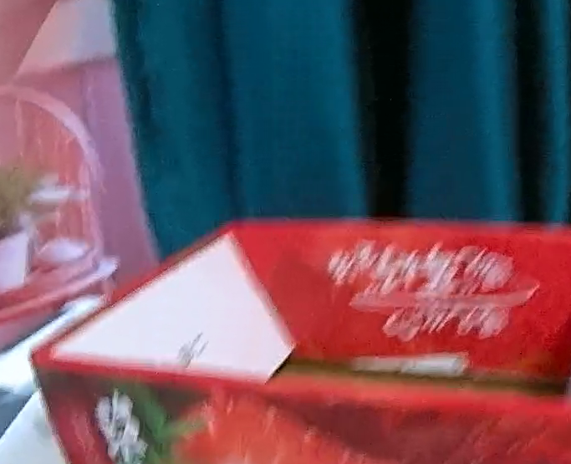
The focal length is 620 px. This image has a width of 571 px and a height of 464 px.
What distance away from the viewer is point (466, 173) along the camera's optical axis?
0.55 metres

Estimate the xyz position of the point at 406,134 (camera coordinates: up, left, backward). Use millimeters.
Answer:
(93, -110, -574)

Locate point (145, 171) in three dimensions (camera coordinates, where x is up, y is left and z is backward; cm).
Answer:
(6.7, 15.1, -66.0)

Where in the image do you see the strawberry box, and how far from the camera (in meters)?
(349, 425), 0.235 meters

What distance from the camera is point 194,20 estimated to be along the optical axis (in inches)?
22.53

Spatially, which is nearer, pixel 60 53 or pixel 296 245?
pixel 296 245

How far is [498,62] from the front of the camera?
0.51 metres

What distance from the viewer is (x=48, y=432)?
1.572 ft

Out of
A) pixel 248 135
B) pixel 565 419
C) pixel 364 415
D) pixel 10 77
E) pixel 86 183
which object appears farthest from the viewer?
pixel 86 183

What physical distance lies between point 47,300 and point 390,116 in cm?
71.8

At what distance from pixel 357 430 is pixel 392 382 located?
0.766 feet

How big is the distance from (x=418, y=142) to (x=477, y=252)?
0.18 metres

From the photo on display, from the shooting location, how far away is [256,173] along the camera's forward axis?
2.019 ft

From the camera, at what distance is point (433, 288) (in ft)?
1.43

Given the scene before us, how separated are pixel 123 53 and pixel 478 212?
1.233 feet

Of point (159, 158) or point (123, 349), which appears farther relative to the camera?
point (159, 158)

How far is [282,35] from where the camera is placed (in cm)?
54.4

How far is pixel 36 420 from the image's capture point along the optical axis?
0.50 meters
